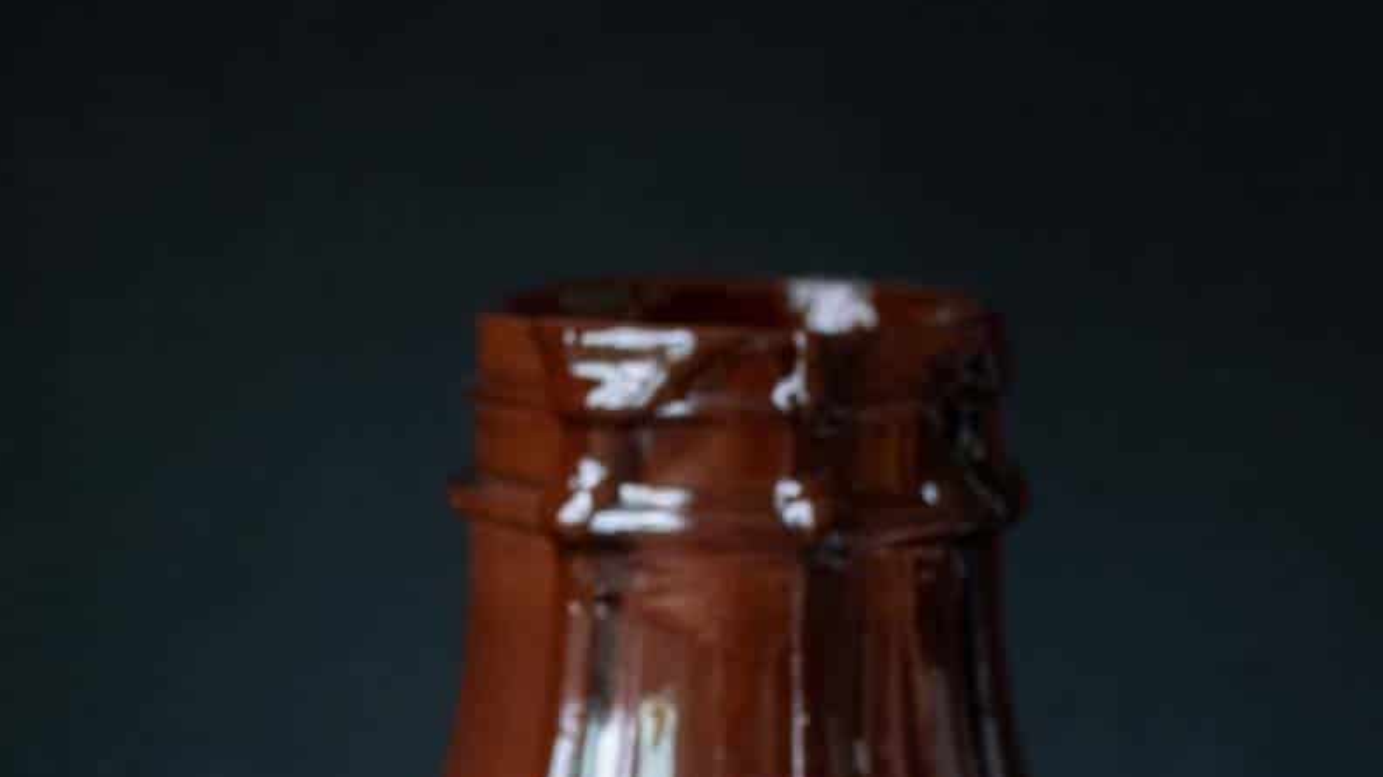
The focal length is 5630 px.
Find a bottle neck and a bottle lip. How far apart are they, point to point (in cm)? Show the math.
Bottle neck: at (743, 432), depth ≈ 74.3 cm
Bottle lip: at (737, 353), depth ≈ 73.9 cm
Gap across the image ≈ 1.0 cm
Depth gap = 74.3 - 73.9 = 0.4 cm
Distance = √(gap across the image² + depth gap²) = √(1.0² + 0.4²) = 1.1 cm
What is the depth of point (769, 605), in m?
0.752
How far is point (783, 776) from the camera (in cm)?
75.5
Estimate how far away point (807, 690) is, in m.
0.754
